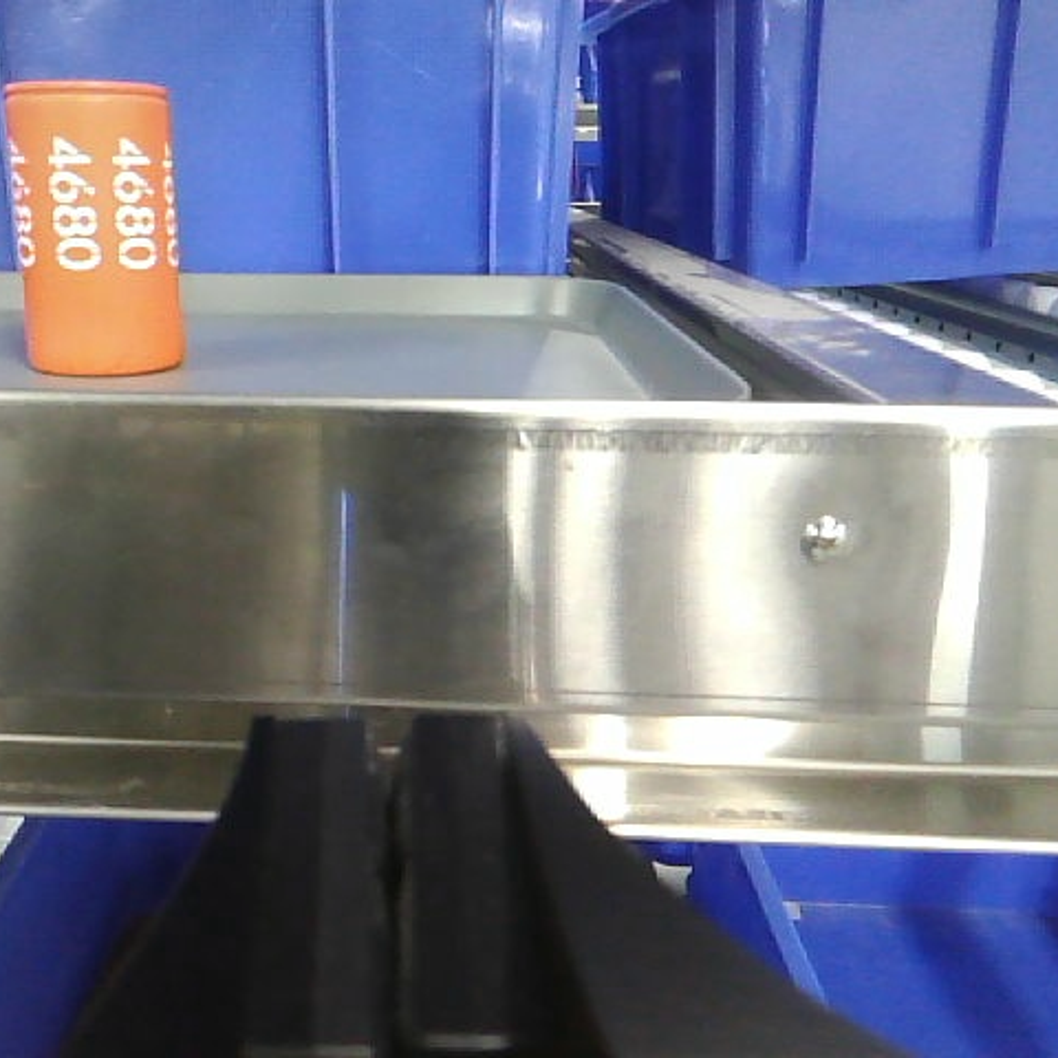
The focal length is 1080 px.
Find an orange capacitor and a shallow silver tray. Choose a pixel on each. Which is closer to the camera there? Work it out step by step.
Orange capacitor: pixel (93, 228), depth ≈ 30.5 cm
Shallow silver tray: pixel (400, 329), depth ≈ 41.6 cm
Depths: 30.5 < 41.6
Closer: orange capacitor
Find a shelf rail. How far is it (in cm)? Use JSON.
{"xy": [378, 543], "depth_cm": 20.7}
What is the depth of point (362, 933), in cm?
8.1
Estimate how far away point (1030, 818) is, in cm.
24.3
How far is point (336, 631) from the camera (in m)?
0.22
